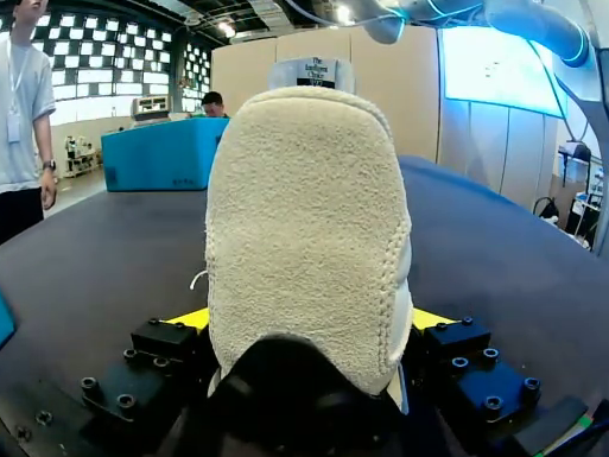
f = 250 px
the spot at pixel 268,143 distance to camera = 7.1 centimetres
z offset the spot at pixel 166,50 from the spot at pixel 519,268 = 521.7 centimetres
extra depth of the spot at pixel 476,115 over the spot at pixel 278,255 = 161.0 centimetres
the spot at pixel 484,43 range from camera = 113.9 centimetres
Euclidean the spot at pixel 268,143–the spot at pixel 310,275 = 4.1 centimetres
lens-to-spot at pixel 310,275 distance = 7.2 centimetres
